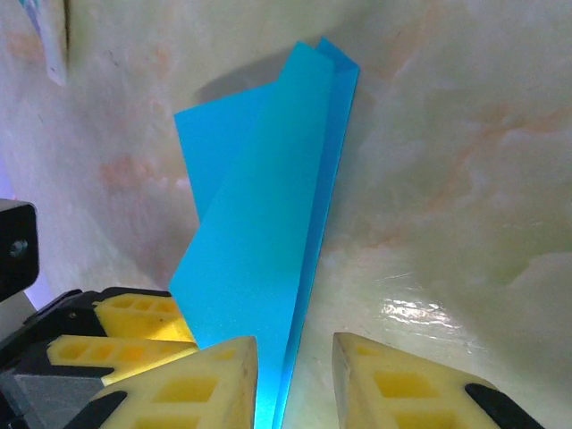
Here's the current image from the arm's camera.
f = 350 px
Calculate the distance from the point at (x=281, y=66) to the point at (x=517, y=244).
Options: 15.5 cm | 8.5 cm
8.5 cm
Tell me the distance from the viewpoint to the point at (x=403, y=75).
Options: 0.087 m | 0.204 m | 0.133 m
0.087 m
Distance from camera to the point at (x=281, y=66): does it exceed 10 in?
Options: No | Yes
No
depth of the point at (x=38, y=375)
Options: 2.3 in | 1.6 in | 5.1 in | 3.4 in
5.1 in
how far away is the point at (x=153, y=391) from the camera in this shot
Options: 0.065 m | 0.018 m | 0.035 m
0.065 m
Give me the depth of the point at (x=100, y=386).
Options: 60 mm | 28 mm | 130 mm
130 mm
